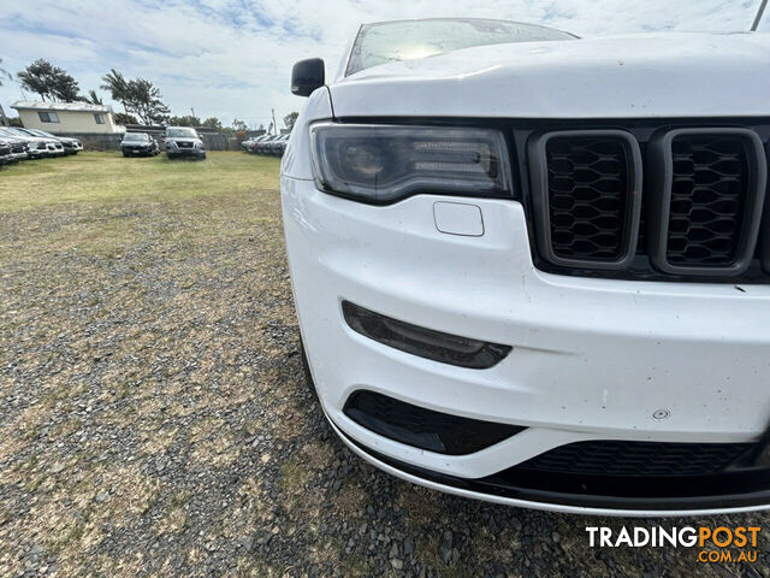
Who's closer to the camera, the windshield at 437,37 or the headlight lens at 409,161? headlight lens
